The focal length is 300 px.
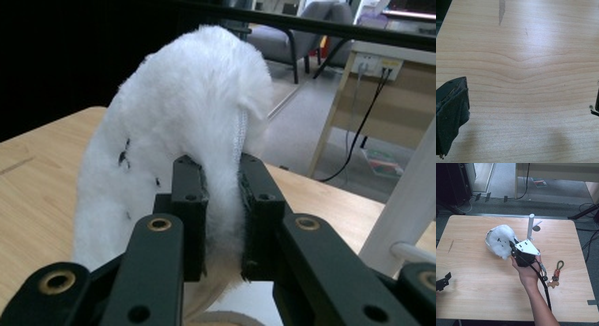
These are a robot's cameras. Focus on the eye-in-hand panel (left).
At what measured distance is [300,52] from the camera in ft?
10.30

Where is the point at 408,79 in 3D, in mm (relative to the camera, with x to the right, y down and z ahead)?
(754, -334, 1246)

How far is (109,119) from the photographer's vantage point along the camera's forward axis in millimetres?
145

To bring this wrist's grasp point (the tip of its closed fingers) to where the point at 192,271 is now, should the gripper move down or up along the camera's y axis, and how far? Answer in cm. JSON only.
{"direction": "down", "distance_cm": 2.2}

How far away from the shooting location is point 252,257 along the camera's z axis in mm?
81

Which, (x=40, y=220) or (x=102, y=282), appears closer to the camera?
(x=102, y=282)

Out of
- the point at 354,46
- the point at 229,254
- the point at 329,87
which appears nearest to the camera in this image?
the point at 229,254

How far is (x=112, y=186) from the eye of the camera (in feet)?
0.46

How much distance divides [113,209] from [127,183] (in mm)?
17

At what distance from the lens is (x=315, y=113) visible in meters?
2.49

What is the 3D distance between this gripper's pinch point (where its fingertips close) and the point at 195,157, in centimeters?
2.3

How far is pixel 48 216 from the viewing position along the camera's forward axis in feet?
1.05

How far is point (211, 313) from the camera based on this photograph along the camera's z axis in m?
0.25

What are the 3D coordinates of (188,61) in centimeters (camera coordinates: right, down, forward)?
(-1.1, -3.6, 10.4)

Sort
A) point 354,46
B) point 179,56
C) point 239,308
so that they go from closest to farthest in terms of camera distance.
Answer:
point 179,56
point 239,308
point 354,46

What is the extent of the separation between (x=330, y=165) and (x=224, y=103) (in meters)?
1.85

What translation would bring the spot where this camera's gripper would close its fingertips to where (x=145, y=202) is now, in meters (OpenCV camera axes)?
(-0.028, 0.010, 0.004)

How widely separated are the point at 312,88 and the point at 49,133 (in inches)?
115.61

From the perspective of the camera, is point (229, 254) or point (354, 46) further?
point (354, 46)

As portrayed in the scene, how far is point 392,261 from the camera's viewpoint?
16.4 centimetres

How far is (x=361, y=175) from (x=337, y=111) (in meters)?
0.54

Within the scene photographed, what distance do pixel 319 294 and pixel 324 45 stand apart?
4.07 m

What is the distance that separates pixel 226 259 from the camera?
86 millimetres

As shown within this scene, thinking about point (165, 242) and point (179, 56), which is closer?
point (165, 242)

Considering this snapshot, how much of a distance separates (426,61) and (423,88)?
0.10m

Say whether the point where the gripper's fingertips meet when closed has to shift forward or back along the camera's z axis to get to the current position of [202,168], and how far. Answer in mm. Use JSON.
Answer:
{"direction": "back", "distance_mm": 23}

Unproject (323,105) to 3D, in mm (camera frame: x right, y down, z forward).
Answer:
(916, -507, 2681)
